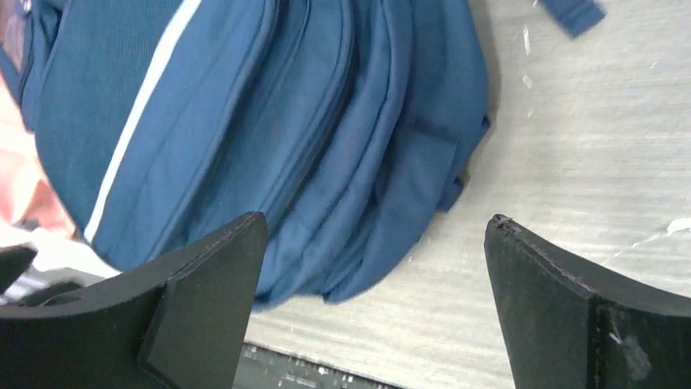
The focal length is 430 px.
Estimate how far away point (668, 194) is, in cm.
24.8
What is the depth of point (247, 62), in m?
0.20
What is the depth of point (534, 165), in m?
0.28
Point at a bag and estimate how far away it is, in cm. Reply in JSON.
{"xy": [245, 75], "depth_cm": 19.7}
